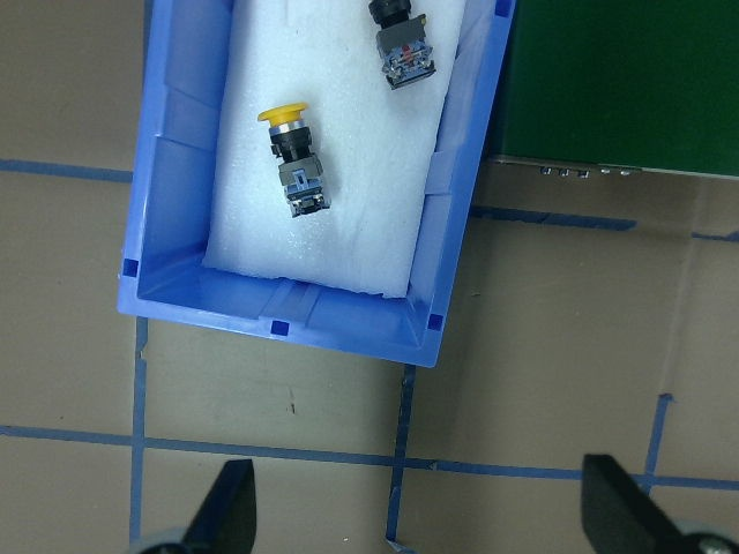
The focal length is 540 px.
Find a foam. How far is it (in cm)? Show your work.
Position in the image: (298, 51)
Edges: (222, 117), (432, 150)
Size in the image = √((432 − 222)² + (150 − 117)²) = 213 px
Actual size ≈ 16.1 cm
Distance from the camera = focal length × actual size / size in the image = 540 × 16.1 / 213 = 40.8 cm
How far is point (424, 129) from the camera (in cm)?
41.1
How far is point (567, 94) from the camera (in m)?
0.380
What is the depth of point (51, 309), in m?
0.462
